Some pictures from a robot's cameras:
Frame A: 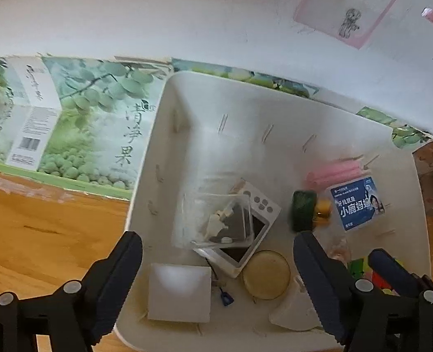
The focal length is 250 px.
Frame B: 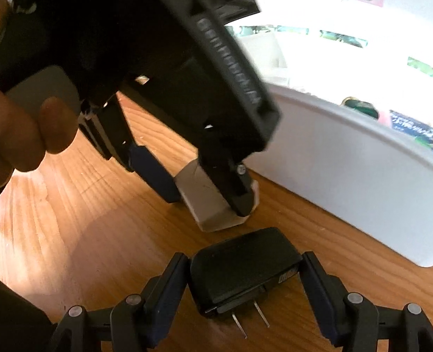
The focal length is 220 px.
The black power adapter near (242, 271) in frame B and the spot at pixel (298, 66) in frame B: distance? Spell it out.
thirty-three centimetres
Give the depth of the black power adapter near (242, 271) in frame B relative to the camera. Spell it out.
nine centimetres
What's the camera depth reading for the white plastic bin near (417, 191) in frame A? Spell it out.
twenty-three centimetres
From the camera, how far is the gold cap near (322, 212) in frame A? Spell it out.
twenty-five centimetres
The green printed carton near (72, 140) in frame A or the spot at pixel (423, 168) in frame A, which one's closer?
the green printed carton near (72, 140) in frame A
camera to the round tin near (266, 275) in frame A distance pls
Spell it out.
twenty-three centimetres
